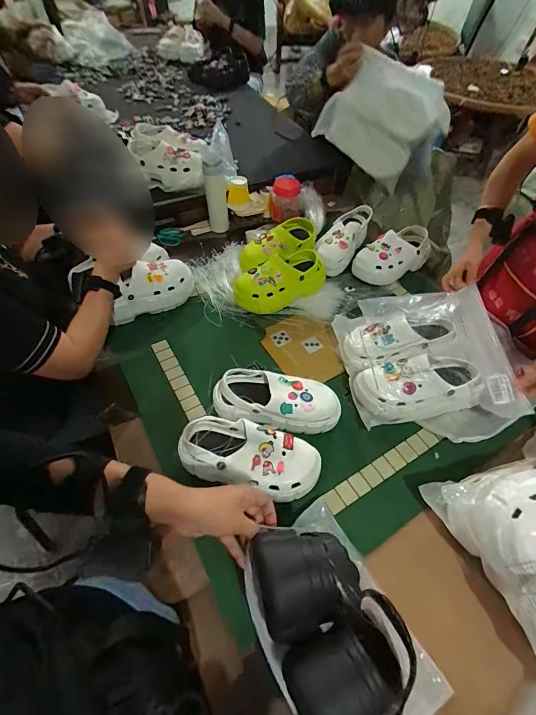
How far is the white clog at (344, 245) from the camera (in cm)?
102.6
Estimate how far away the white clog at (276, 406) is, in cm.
72.2
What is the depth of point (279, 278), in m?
0.865
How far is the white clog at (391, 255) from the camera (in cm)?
100.0
